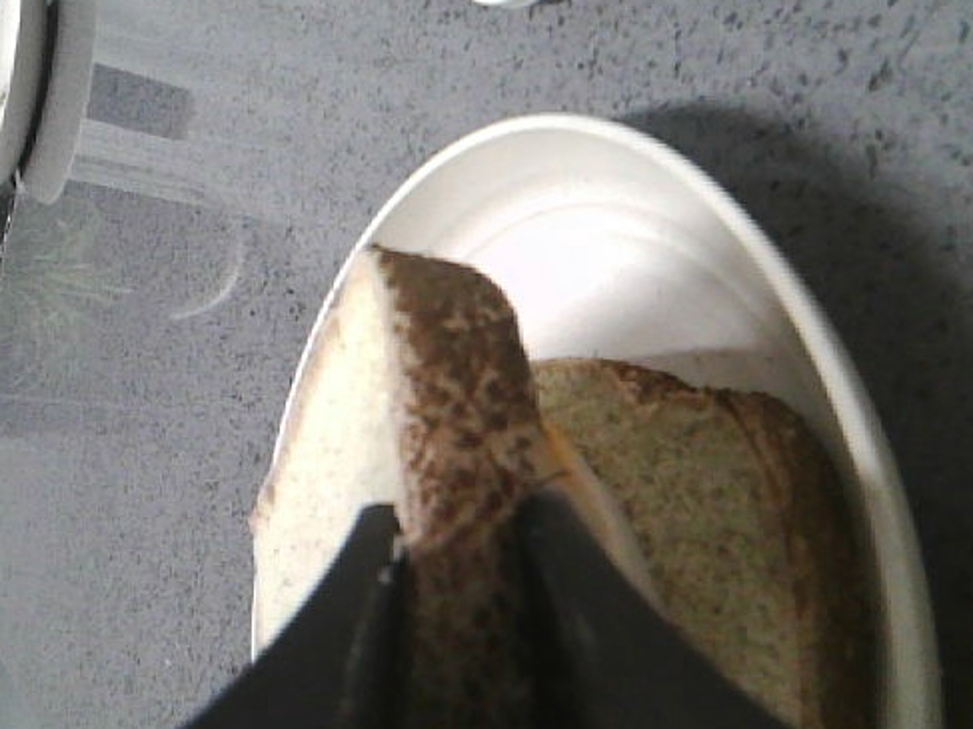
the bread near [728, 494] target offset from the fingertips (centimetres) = right: 3.4, up: 0.0, forward: 1.7
